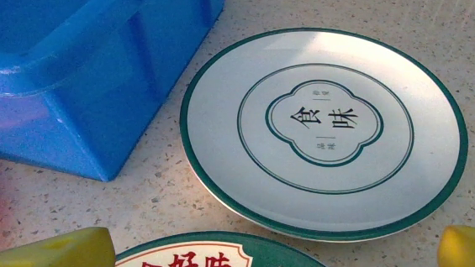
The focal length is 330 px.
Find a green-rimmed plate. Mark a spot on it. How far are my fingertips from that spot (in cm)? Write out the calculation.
Where the fingertips would meet: at (275, 244), depth: about 9.3 cm
Green-rimmed plate: at (322, 133), depth: about 21.8 cm
Ahead = object depth - fingertip depth = 21.8 - 9.3 = 12.5 cm
Right of the fingertips: about 3.3 cm
Down from the fingertips: about -2.7 cm
Distance = sqrt(ahead^2 + right^2 + down^2) = sqrt(12.5^2 + 3.3^2 + (-2.7)^2) = 13.2 cm
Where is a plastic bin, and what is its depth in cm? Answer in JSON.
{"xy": [111, 1], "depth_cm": 14.8}
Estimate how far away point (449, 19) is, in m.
0.32
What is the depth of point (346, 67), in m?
0.26
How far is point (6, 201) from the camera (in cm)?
18.7
